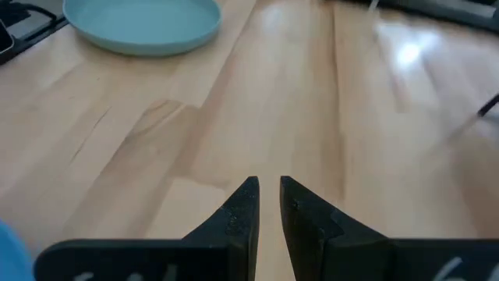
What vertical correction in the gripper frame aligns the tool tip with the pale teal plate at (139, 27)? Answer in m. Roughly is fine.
Move the gripper 0.08 metres up.
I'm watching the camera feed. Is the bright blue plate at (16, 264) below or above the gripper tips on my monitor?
The bright blue plate at (16, 264) appears below the gripper tips in the image.
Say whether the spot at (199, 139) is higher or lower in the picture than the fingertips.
In the picture, the spot at (199, 139) appears higher than the fingertips.
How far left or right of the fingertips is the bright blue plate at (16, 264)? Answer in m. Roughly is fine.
Best guess: 0.12 metres to the left.
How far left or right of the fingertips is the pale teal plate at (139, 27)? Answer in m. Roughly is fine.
Best guess: 0.15 metres to the left.
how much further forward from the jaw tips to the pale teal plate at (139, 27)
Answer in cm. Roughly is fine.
25 centimetres more.
